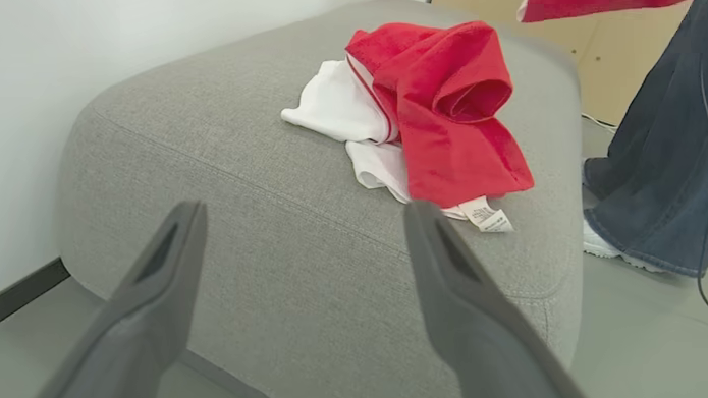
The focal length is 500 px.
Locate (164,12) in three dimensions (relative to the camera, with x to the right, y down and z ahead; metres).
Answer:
(-0.267, -0.263, 0.667)

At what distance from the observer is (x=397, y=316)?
42.9 centimetres

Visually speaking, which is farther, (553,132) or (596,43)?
(596,43)

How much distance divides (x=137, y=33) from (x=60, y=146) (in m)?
0.180

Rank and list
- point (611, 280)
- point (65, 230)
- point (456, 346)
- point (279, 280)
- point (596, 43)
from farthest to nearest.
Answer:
1. point (596, 43)
2. point (611, 280)
3. point (65, 230)
4. point (279, 280)
5. point (456, 346)

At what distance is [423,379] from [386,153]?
195 mm

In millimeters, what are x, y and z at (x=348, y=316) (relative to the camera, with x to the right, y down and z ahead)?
(-5, 99, 441)

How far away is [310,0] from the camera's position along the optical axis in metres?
1.041

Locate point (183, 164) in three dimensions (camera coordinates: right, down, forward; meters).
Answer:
(-0.163, -0.033, 0.470)

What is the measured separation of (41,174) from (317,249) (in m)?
0.403

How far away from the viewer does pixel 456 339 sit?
0.087 metres

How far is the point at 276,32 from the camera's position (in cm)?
78.8

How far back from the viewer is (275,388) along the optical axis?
0.514 m

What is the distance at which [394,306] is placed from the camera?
0.428 metres

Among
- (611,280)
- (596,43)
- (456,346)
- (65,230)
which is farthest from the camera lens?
(596,43)

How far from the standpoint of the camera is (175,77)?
55.2 centimetres

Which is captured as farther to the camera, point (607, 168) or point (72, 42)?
point (607, 168)

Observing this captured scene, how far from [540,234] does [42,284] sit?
2.133 ft

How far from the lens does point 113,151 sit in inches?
19.28

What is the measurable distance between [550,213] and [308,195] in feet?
0.746

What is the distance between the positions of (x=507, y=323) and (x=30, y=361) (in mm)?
699

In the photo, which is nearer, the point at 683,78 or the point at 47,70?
the point at 47,70

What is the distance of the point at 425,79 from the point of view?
1.405ft
